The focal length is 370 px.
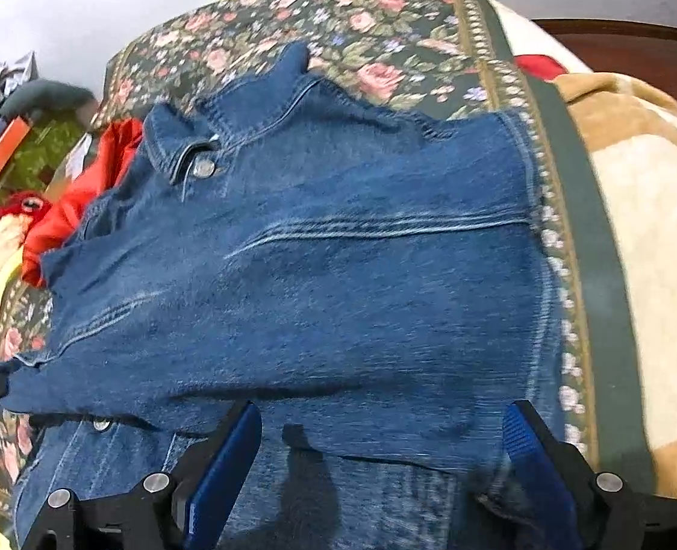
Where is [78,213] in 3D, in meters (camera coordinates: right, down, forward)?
(-0.315, -0.081, 0.365)

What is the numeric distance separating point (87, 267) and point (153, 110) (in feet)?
0.546

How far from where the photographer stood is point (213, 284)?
18.5cm

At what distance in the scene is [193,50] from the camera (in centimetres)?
55.0

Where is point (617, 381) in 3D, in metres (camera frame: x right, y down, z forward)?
(0.127, 0.047, 0.130)

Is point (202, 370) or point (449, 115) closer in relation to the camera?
point (202, 370)

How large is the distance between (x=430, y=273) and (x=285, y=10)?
552 millimetres

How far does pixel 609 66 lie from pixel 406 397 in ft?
5.148

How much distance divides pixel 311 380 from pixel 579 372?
0.396 feet

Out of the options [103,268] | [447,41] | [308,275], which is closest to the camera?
[308,275]

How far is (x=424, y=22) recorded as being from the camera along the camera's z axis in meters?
0.423

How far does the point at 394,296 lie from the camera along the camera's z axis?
151mm

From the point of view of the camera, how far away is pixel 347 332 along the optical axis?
14.4cm

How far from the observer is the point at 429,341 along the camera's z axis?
0.443ft

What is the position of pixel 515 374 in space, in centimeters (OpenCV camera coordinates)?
(6.5, 3.6, 12.2)

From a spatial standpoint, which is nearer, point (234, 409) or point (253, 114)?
point (234, 409)

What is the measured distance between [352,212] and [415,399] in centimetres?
9.5

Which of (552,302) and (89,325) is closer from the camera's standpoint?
(552,302)

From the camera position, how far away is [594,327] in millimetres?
149

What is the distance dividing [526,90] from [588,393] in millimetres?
237

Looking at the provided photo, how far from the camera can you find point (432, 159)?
20.0cm

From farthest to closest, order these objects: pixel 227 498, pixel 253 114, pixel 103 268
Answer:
pixel 253 114 > pixel 103 268 > pixel 227 498

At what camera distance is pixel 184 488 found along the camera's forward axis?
0.067 meters
